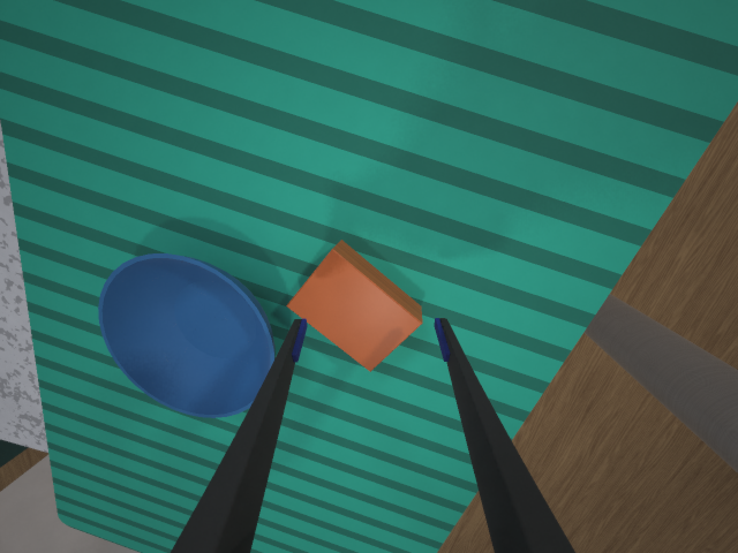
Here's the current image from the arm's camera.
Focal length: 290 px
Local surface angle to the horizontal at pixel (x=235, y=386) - 52°
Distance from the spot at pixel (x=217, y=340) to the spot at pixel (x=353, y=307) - 13.1 centimetres
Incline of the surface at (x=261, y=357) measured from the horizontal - 46°
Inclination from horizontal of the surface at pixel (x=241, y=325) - 0°
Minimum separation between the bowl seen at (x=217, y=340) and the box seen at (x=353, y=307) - 1.5 centimetres
